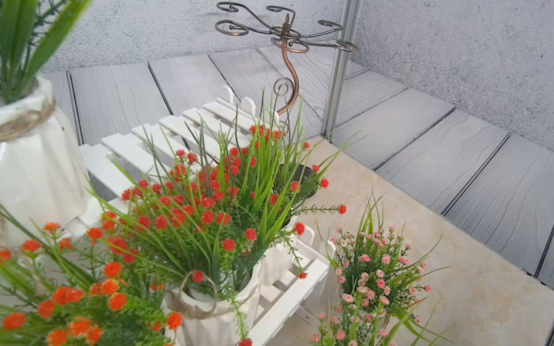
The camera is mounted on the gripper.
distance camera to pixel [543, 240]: 63.2 centimeters.
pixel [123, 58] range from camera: 54.3 centimeters.
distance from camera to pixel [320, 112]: 94.8 centimeters.
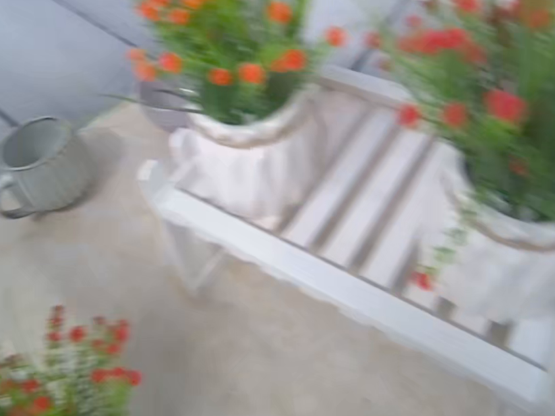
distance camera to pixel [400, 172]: 35.6 centimeters.
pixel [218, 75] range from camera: 26.2 centimeters.
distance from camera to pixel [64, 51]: 61.4 centimeters.
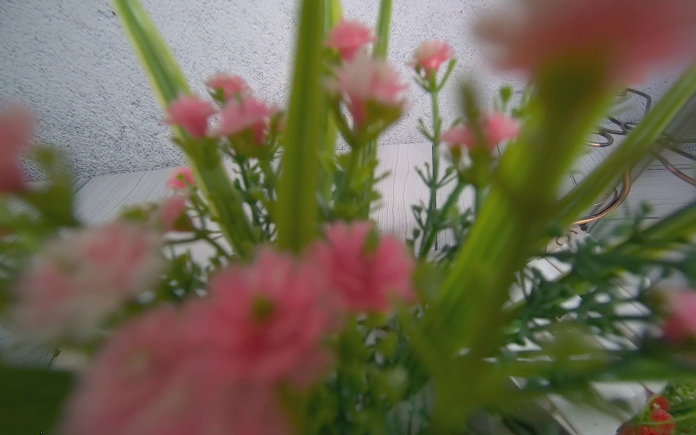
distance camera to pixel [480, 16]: 31.4 centimeters.
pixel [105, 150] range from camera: 29.2 centimeters.
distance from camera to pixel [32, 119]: 25.9 centimeters.
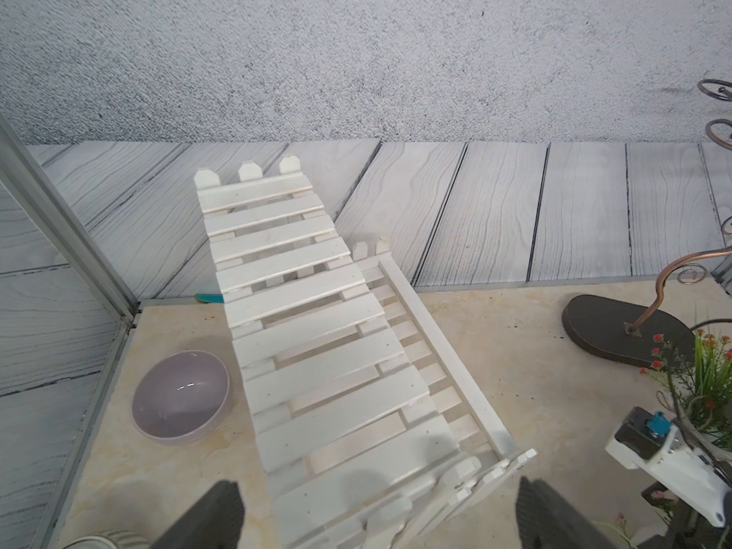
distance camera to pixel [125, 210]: 47.5 centimeters.
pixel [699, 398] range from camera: 39.0 centimeters.
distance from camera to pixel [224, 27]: 35.6 centimeters.
